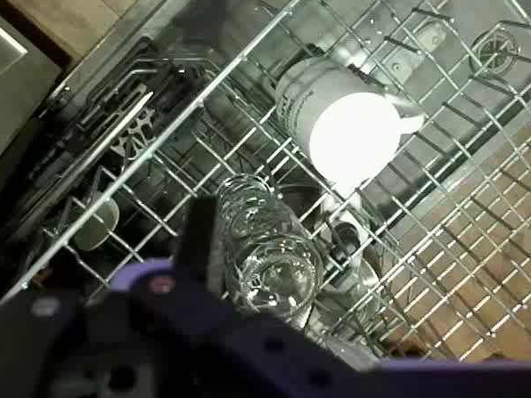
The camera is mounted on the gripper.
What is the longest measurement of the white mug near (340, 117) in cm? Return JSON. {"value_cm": 12.4}
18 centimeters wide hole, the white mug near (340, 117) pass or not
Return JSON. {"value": true}
